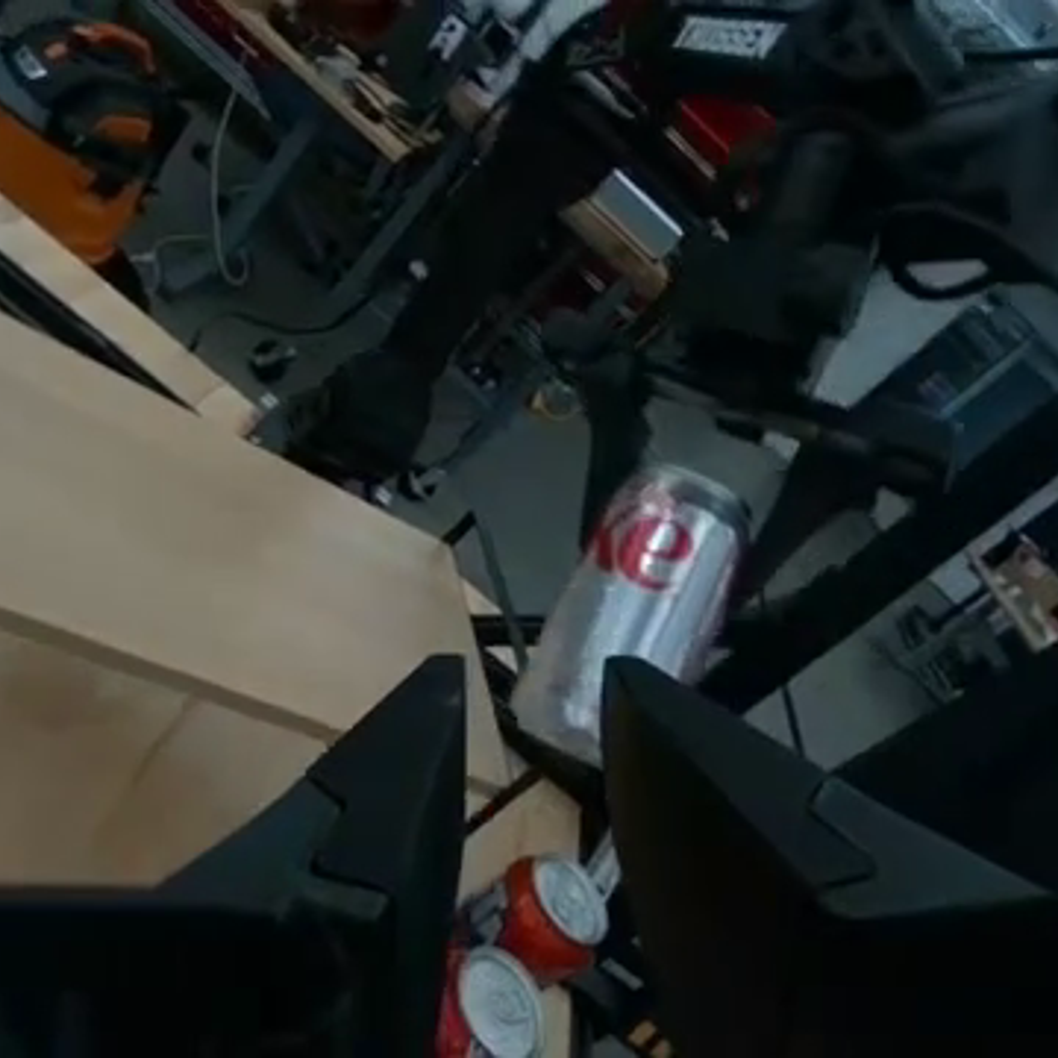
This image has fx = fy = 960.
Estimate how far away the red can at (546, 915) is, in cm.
49.3
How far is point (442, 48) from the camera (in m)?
2.603
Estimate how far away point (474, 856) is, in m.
0.682
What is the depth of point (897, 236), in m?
0.383
